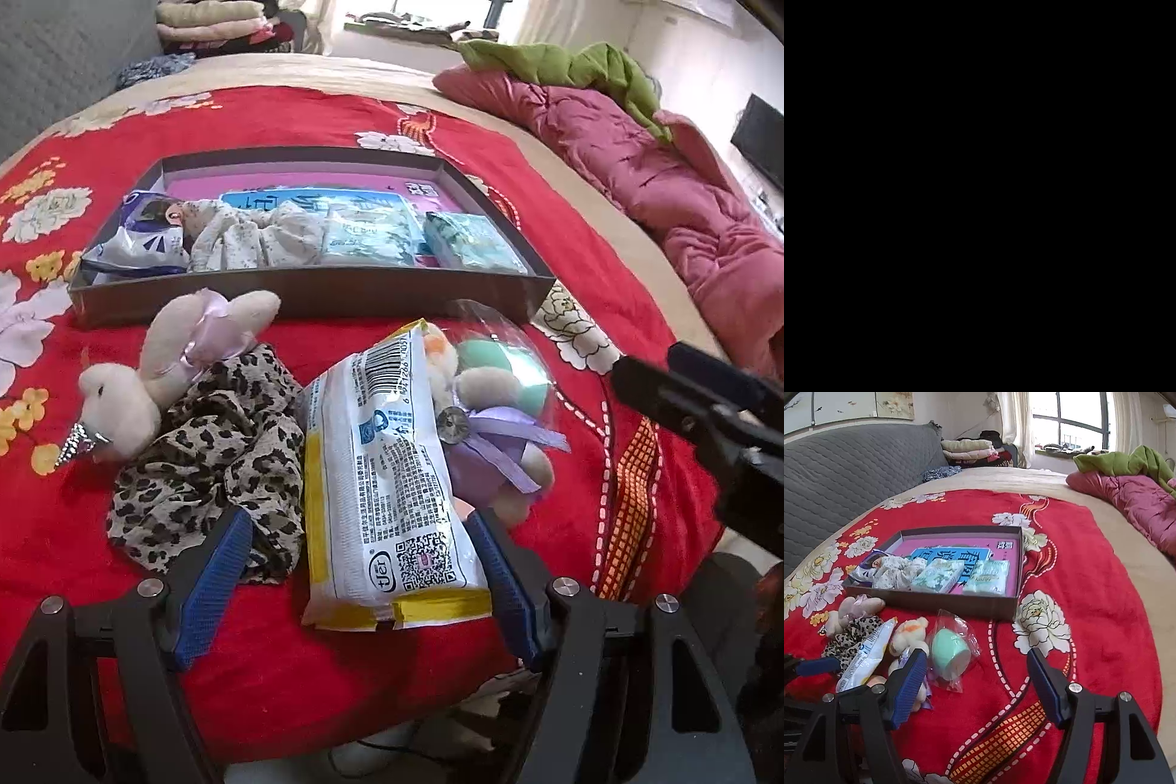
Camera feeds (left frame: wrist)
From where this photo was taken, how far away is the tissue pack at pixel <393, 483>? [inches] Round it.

5 in, roughly.

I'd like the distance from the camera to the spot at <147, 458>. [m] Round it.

It's roughly 0.12 m from the lens.

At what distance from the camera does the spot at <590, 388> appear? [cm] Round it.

About 22 cm.

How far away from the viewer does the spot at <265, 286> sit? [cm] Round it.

I'd estimate 18 cm.

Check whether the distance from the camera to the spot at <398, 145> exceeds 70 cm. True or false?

false

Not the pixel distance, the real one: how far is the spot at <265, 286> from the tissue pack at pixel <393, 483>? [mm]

Estimated: 122 mm.

